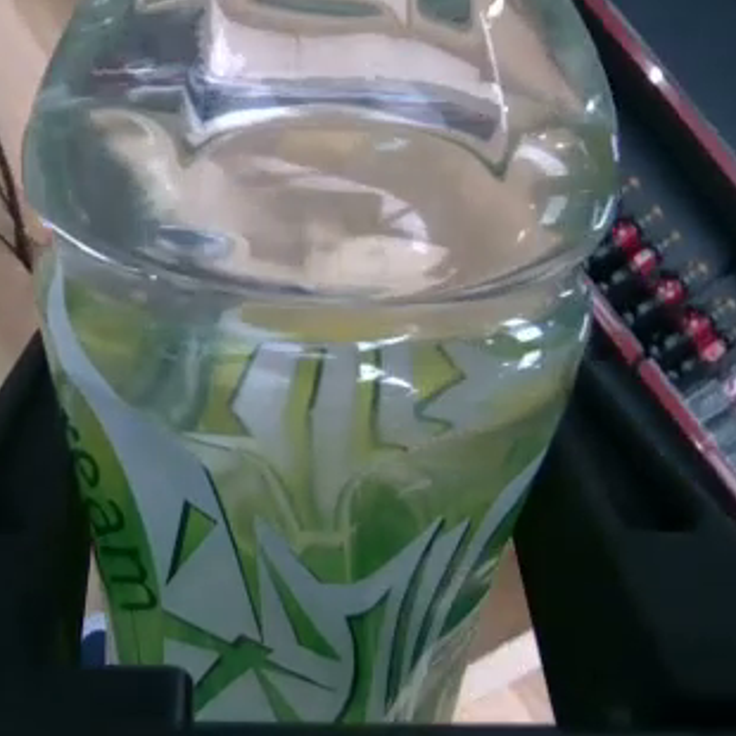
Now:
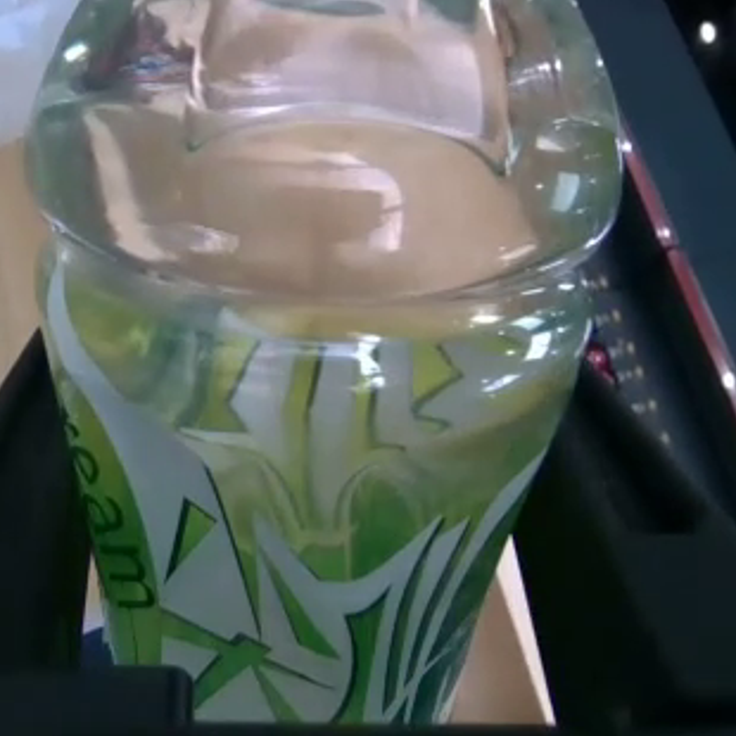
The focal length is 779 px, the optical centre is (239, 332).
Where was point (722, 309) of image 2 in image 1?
[632, 6]
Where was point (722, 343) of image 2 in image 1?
[641, 40]
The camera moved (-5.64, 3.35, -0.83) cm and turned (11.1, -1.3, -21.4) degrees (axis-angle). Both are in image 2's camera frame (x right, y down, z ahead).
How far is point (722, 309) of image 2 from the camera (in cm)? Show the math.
In image 1: (632, 6)
Lens distortion: small
Corrected for the turn = (632, 6) rotated by (-11.1, 1.3, 21.4) degrees = (700, 326)
Shift in x = 700 - 722 = -22 px
Pixels from centre = 700 - 239 = 461 px
Depth = (focal length * move right - pixels from centre * move ahead) / shift = (779 * (-5.64) - 461 * (-0.83)) / (-22) = (-4393.56 - (-382.63)) / (-22) = -4010.93 / (-22) = 182.3 cm
